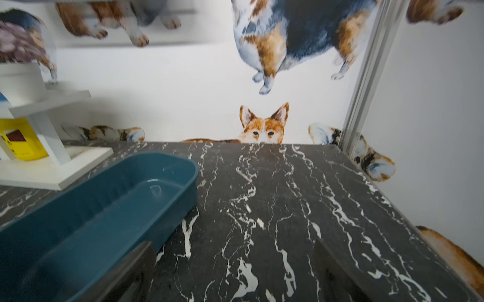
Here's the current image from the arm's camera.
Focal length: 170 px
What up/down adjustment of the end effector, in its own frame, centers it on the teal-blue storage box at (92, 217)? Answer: Down 12.9 centimetres
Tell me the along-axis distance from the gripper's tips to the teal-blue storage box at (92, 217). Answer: 14.5 centimetres
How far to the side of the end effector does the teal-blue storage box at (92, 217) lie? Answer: Left 24.2 centimetres
